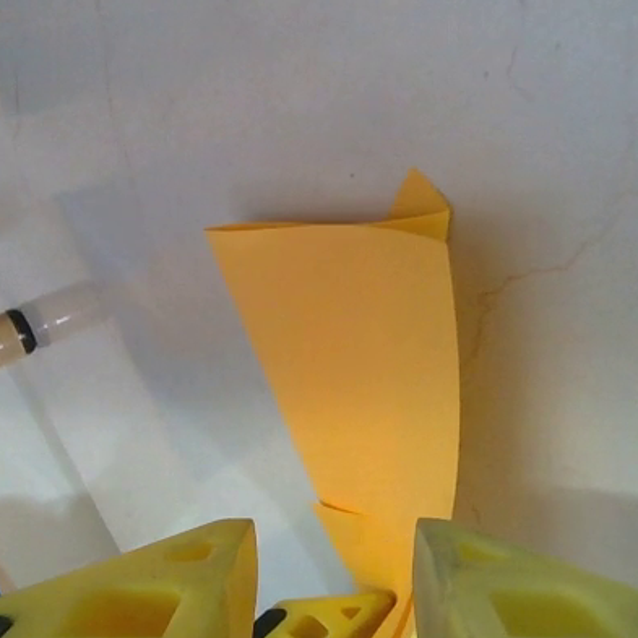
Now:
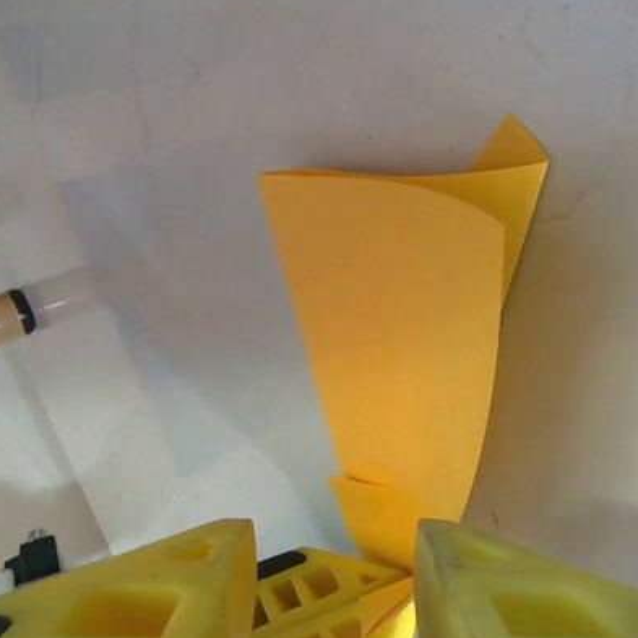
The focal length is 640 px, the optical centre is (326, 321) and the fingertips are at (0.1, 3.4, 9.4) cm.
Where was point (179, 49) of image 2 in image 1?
[152, 73]
